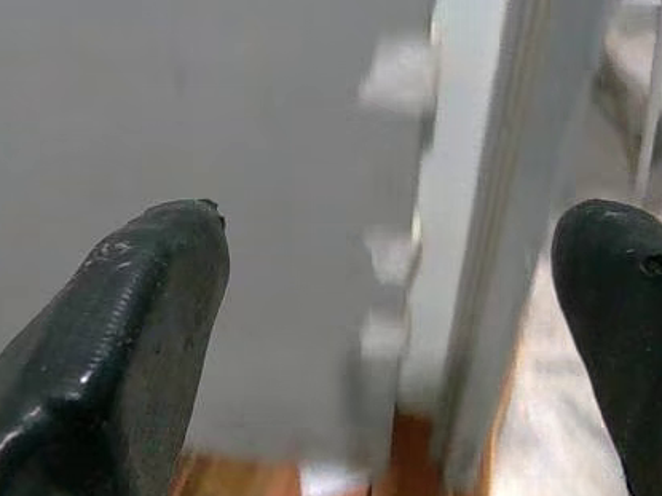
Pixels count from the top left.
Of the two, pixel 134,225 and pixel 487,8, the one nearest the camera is pixel 134,225.
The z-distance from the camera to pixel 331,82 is 31.9 cm.
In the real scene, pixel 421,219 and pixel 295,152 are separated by 9.6 cm, point to point.
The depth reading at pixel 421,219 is 40.5 cm.
